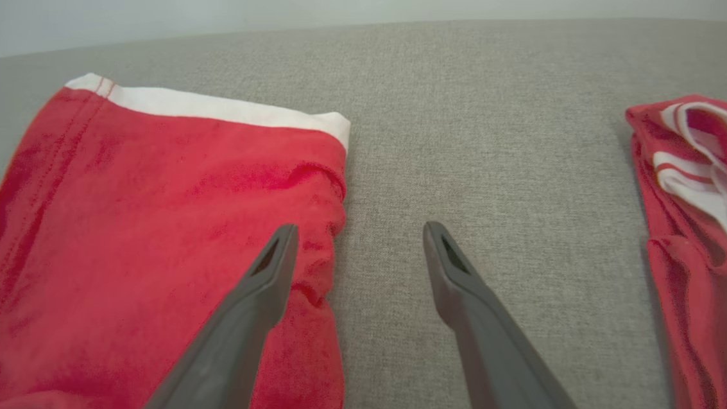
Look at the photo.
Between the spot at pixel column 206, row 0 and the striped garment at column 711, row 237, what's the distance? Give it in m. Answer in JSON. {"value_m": 0.589}
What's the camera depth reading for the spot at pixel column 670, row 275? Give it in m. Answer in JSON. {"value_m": 0.124}
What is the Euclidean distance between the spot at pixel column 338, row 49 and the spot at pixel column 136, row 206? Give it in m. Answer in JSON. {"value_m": 0.192}
